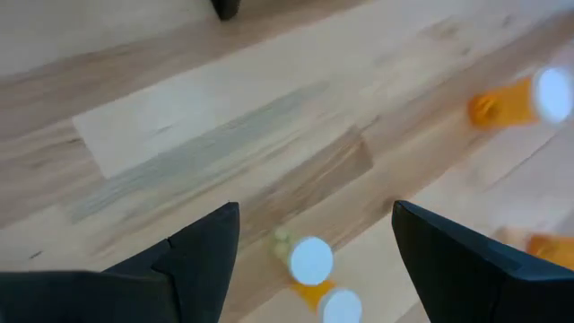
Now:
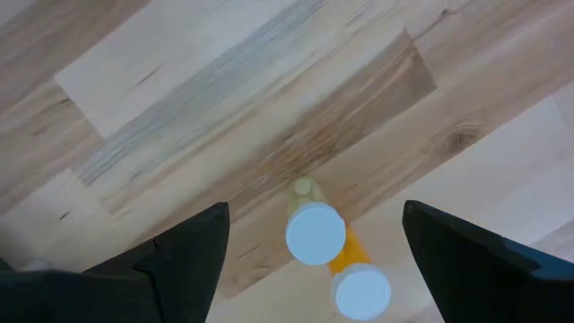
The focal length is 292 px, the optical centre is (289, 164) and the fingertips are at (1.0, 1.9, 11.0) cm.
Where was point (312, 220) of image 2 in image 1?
[310, 249]
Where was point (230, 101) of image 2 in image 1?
[227, 159]
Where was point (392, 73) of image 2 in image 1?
[346, 151]
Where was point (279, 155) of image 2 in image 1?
[263, 206]
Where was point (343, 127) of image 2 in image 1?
[314, 187]
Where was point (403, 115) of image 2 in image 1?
[354, 182]
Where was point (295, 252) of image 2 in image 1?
[297, 275]
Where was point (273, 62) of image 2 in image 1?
[264, 134]
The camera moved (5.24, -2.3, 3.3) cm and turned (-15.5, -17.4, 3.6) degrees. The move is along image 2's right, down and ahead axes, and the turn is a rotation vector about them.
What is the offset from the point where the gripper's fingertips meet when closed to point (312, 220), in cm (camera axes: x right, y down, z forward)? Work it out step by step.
In image 1: (310, 249)
Lens distortion: small
Corrected for the turn = (310, 249) rotated by (15.5, 17.4, -3.6) degrees = (405, 166)
Parallax in x = 405 - 312 = 93 px
Pixels from centre = 405 - 289 = 116 px
Depth = (focal length * move right - pixels from centre * move ahead) / parallax = (292 * 5.24 - 116 * 3.3) / 93 = (1530.08 - 382.8) / 93 = 1147.28 / 93 = 12.3 cm
Right of the camera = (x - centre x) * depth / focal length = (312 - 289) * 12.3 / 292 = 1.0 cm
Down from the camera = (y - centre y) * depth / focal length = (220 - 164) * 12.3 / 292 = 2.4 cm
From the fingertips = (right, down, depth) - fingertips = (1.0, 2.4, 12.3) - (1.0, 1.9, 11.0) = (0.0, 0.5, 1.3) cm
Between the fingers? maybe
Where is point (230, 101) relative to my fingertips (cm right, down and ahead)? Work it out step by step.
In image 1: (227, 159)
Lens distortion: small
Corrected for the turn = (227, 159) rotated by (15.5, 17.4, -3.6) degrees = (314, 79)
Parallax in x = 314 - 230 = 84 px
Pixels from centre = 314 - 289 = 25 px
Depth = (focal length * move right - pixels from centre * move ahead) / parallax = (292 * 5.24 - 25 * 3.3) / 84 = (1530.08 - 82.5) / 84 = 1447.58 / 84 = 17.2 cm
Right of the camera = (x - centre x) * depth / focal length = (230 - 289) * 17.2 / 292 = -3.5 cm
Down from the camera = (y - centre y) * depth / focal length = (101 - 164) * 17.2 / 292 = -3.7 cm
From the fingertips = (right, down, depth) - fingertips = (-3.5, -3.7, 17.2) - (1.0, 1.9, 11.0) = (-4.5, -5.6, 6.2) cm
Between the fingers? no
